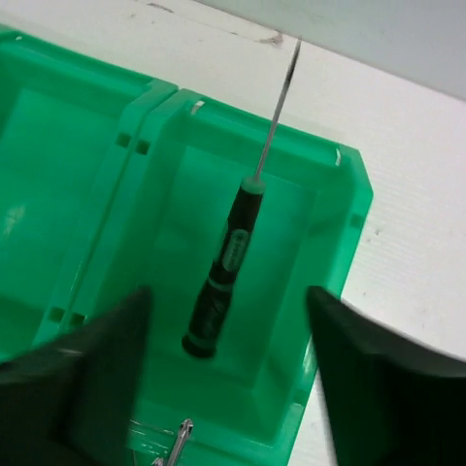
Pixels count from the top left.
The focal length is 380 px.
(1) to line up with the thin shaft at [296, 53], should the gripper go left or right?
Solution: right
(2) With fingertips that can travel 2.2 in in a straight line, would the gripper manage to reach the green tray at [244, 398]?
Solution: no
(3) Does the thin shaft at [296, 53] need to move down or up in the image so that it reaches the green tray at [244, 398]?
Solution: down
